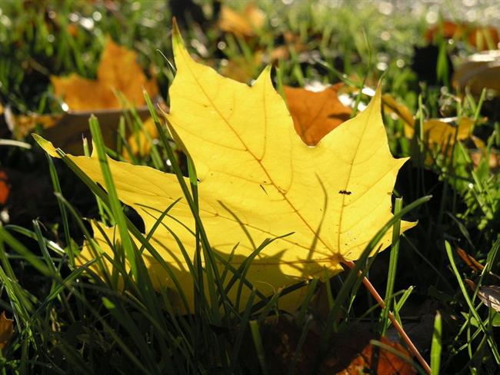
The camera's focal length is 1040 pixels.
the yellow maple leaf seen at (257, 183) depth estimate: 32.8 centimetres
